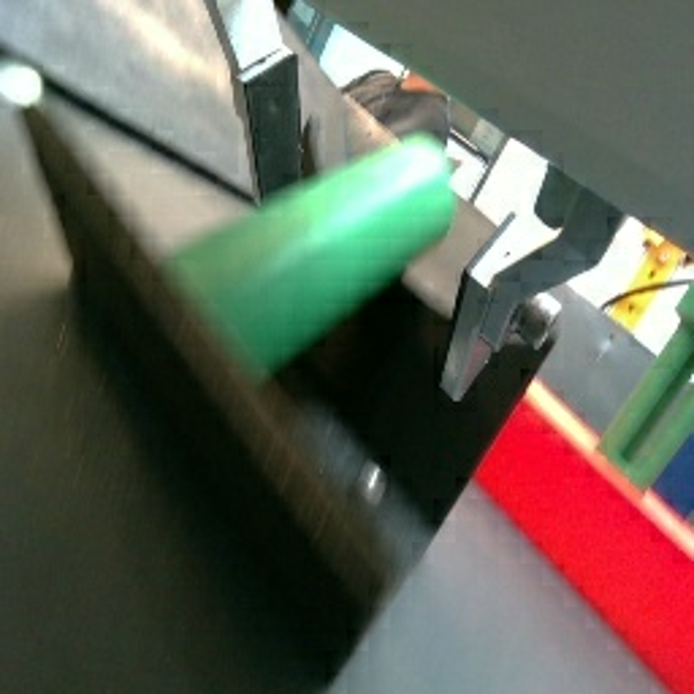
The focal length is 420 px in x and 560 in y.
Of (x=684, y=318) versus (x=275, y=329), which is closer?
(x=275, y=329)

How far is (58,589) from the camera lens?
69mm

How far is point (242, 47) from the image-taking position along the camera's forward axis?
12.6cm

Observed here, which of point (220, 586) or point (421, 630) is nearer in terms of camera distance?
point (220, 586)

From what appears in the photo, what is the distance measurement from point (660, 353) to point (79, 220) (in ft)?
0.955

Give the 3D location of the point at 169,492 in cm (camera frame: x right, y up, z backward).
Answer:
(-4.0, -2.5, -9.8)

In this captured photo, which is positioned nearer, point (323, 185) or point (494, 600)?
point (323, 185)

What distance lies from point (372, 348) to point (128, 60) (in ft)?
0.869

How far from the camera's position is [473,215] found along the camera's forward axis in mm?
583

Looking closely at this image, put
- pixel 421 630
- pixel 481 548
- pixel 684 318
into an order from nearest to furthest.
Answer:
pixel 421 630, pixel 481 548, pixel 684 318

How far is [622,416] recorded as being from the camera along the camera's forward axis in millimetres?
250

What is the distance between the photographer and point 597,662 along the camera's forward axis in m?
0.184

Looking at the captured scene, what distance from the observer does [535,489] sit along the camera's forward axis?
239 mm

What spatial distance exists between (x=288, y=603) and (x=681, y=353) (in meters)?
0.253

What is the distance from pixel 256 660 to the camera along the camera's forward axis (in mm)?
82

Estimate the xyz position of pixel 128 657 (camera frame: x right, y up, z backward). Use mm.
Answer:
(-34, -38, -69)

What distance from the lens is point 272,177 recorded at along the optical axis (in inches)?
5.94

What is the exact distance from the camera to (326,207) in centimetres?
12.3

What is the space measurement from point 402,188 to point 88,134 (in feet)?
0.686

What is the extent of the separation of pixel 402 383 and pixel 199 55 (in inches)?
12.97

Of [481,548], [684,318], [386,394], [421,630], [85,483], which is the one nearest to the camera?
[85,483]

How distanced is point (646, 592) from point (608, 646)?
3.3 cm

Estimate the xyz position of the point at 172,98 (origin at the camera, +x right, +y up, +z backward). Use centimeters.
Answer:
(-13.3, 14.8, -33.4)
